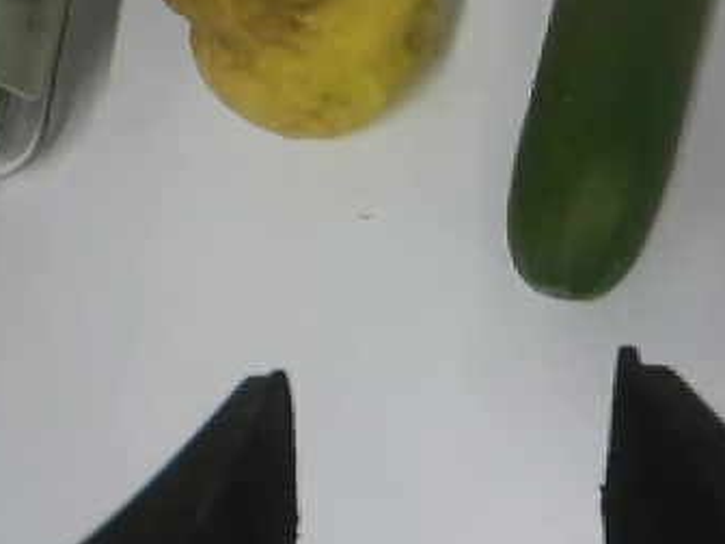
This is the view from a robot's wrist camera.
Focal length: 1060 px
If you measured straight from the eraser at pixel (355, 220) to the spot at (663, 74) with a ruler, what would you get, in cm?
No eraser in view.
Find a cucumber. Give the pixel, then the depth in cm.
(622, 7), 27.8 centimeters
